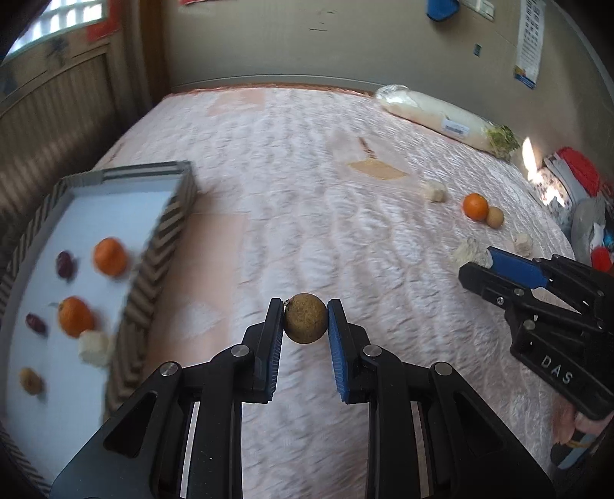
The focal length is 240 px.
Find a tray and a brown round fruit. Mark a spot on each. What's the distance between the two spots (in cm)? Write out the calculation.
Tray: at (141, 205), depth: about 19.7 cm
Brown round fruit: at (306, 323), depth: about 10.4 cm
Gap in the image plane: about 18.4 cm
Depth gap = 19.7 - 10.4 = 9.3 cm
Total distance = sqrt(gap in the image plane^2 + depth gap^2) = sqrt(18.4^2 + 9.3^2) = 20.6 cm
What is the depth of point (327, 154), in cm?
26.9
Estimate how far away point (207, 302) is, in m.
0.150
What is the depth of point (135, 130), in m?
0.312
